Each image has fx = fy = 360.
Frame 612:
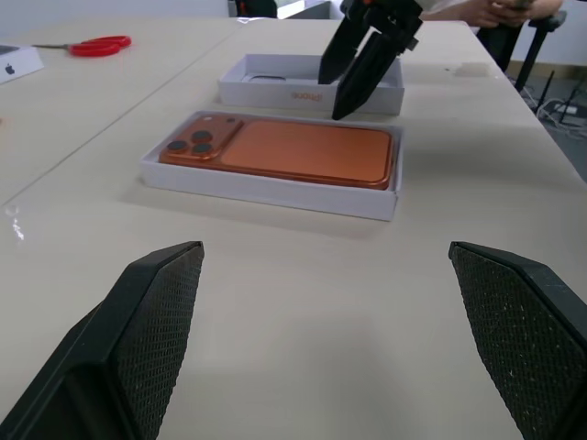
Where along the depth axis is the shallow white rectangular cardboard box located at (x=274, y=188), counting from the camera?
~0.224 m
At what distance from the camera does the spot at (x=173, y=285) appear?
~0.080 m
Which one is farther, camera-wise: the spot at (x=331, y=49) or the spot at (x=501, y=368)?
the spot at (x=331, y=49)
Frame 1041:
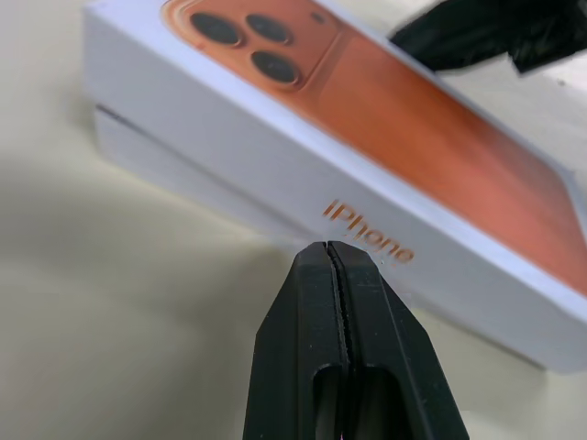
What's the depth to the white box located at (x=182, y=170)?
~0.103 m
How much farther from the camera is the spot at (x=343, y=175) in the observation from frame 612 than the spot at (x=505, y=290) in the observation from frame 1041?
0.118 m
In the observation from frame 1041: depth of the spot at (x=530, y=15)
~0.146 m
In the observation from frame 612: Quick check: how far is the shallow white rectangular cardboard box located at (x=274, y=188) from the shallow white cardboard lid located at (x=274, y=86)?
~0.162 m
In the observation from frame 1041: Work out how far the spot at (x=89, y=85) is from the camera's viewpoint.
~0.091 m
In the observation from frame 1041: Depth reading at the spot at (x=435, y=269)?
~0.103 m
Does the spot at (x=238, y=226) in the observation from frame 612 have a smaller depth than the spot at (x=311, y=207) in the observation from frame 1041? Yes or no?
no
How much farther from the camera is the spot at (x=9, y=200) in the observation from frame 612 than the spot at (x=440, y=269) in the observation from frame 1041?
0.147 m
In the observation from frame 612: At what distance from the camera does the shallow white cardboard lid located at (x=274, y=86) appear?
~0.344 m
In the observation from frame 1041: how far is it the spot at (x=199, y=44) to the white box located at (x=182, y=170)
~0.034 m
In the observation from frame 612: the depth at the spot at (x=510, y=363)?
~0.074 m
